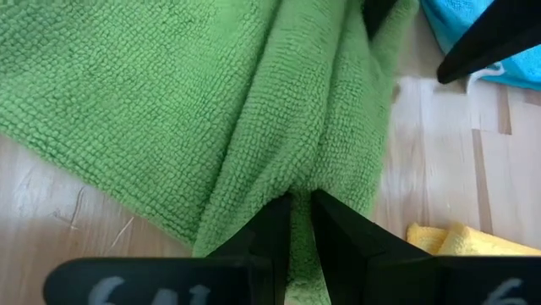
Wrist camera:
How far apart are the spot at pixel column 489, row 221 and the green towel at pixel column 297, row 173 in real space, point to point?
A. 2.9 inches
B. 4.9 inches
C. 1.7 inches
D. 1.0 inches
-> B
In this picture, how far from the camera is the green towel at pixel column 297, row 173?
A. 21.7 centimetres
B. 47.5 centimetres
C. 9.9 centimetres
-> C
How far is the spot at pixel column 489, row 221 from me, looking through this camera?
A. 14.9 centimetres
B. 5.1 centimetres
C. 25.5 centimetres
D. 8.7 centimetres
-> A
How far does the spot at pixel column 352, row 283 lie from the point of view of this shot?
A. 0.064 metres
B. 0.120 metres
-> A
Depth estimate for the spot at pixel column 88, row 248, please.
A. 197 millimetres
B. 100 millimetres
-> B
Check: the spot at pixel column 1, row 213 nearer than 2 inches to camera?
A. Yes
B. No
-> B
